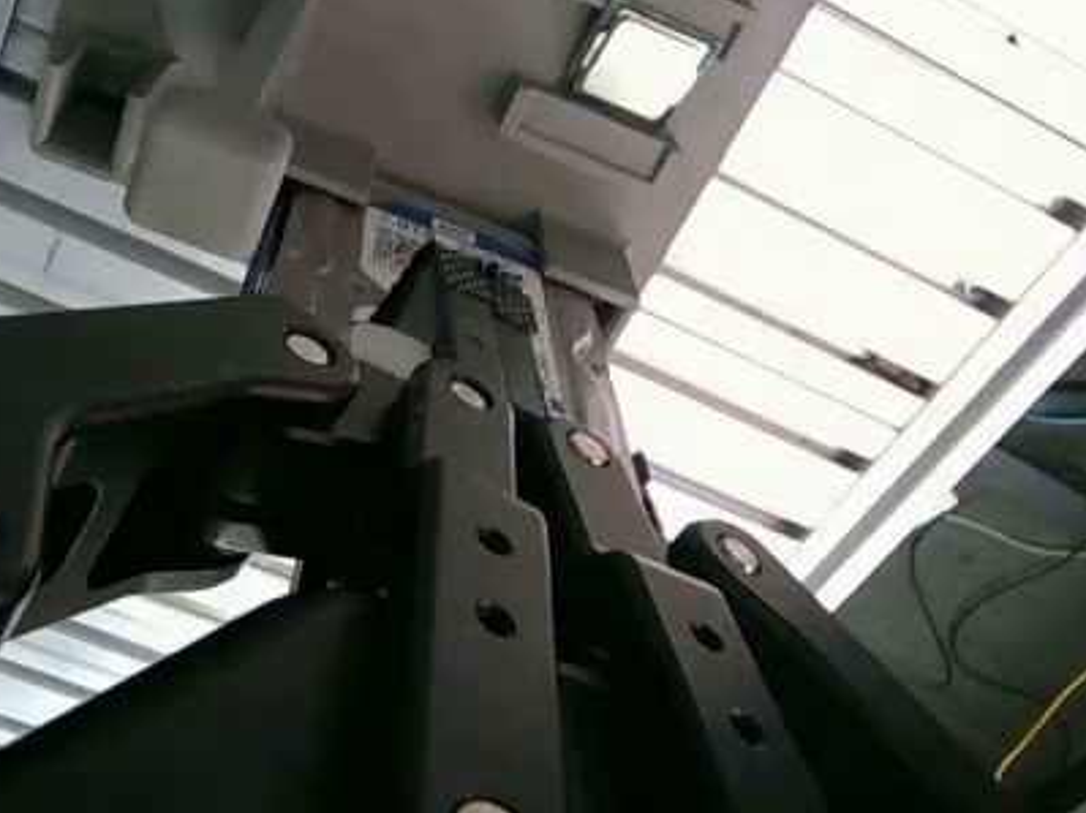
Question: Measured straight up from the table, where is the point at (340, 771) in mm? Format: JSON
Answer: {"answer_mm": 299}

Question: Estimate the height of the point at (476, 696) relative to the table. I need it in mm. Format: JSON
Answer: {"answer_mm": 296}

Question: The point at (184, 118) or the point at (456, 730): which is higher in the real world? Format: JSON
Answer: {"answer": "point at (456, 730)"}

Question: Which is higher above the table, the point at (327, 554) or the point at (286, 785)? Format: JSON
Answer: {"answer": "point at (286, 785)"}

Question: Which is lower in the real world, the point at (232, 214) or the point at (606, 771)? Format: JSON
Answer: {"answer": "point at (232, 214)"}

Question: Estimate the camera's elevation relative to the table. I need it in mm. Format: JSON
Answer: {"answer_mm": 346}

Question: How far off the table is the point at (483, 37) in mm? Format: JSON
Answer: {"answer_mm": 0}

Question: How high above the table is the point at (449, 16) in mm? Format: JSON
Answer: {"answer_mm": 0}

